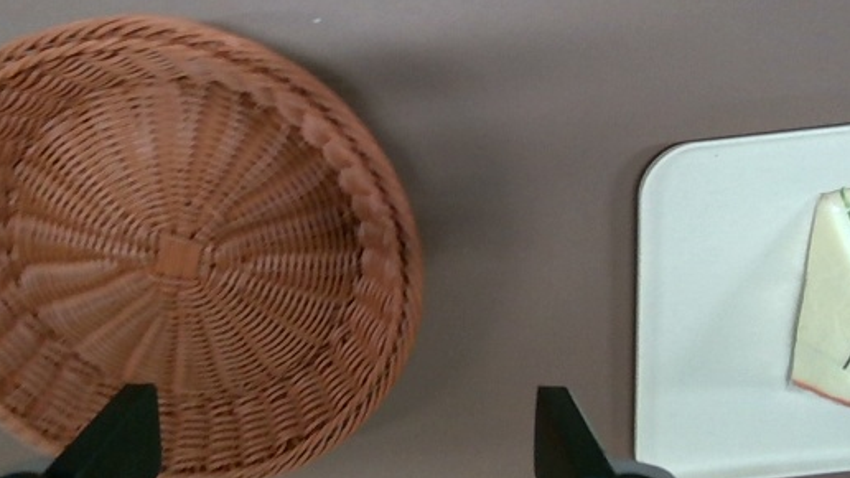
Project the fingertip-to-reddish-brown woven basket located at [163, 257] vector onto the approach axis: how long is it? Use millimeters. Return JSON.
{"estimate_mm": 234}
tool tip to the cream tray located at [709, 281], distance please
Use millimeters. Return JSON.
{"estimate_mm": 343}
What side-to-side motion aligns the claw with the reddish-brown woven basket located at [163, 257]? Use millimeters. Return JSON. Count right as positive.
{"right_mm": -134}
